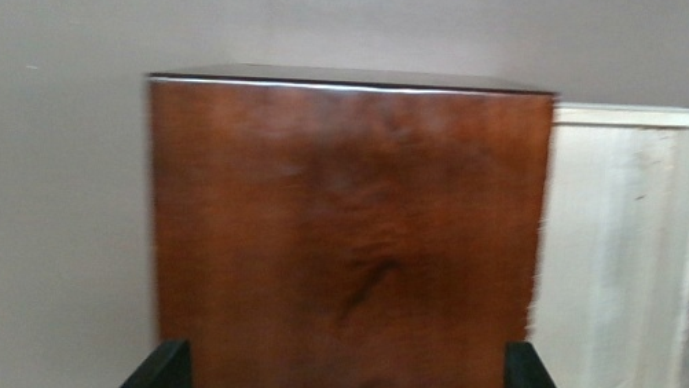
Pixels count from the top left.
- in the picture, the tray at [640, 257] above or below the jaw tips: above
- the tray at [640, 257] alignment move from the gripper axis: 23.1 centimeters right and 5.3 centimeters down
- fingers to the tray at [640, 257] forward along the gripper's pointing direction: 28.8 centimeters
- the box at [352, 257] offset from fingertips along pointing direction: 18.6 centimeters
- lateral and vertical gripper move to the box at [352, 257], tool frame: 1.0 centimeters left and 2.3 centimeters down
